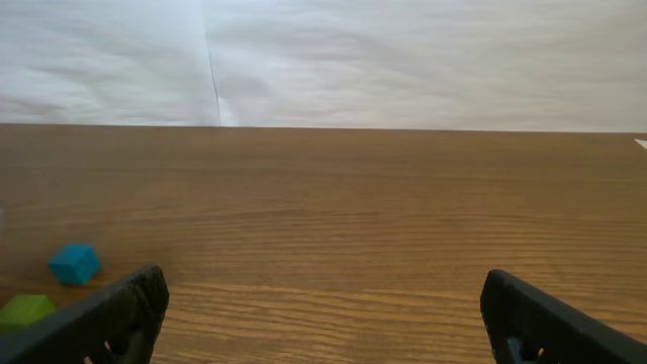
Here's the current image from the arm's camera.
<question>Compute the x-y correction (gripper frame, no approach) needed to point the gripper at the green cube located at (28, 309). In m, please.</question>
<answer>It's 0.236 m to the left and 0.138 m down.</answer>
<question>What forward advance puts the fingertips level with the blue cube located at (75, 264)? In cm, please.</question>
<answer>That'd be 16.1 cm.</answer>
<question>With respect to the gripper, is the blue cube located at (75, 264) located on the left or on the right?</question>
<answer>Left!</answer>
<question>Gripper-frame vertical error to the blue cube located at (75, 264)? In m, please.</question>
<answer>The up/down move of the end effector in its own frame that lines it up with the blue cube located at (75, 264) is 0.139 m down.</answer>
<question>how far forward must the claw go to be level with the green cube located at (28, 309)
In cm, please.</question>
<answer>Still 10.7 cm.</answer>
